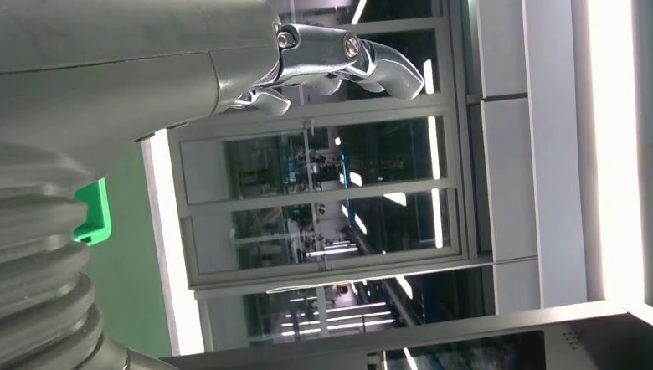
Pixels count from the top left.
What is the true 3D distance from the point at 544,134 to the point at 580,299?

They're about 1.06 m apart.

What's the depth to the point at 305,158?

The point at 305,158 sits about 2.66 m away.

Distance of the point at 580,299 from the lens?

Estimated at 2.24 m.

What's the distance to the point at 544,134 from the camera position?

About 2.21 m.

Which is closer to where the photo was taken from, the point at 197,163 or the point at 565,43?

The point at 565,43 sits closer.

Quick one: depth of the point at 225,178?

2.66 m.

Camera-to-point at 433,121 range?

It's about 2.62 m away.

